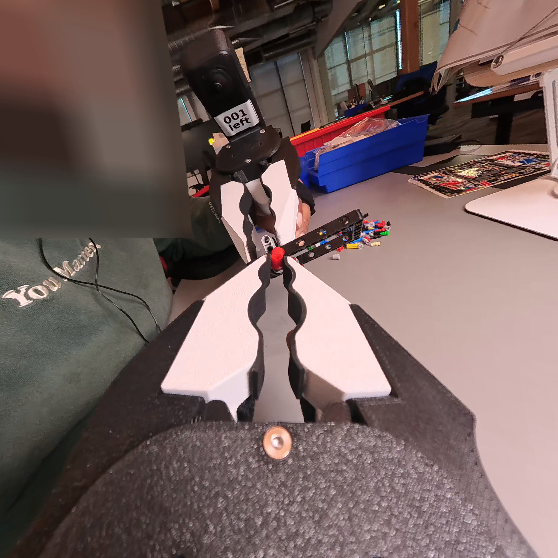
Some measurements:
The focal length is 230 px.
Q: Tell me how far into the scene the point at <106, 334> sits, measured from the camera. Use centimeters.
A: 24.9
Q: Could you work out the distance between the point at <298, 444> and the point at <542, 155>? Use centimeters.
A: 63.4
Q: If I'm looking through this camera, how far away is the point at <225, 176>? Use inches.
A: 9.4
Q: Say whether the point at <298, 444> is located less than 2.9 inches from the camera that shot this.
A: yes
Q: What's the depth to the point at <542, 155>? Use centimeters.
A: 41.0
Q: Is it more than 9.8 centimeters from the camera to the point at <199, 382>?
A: no
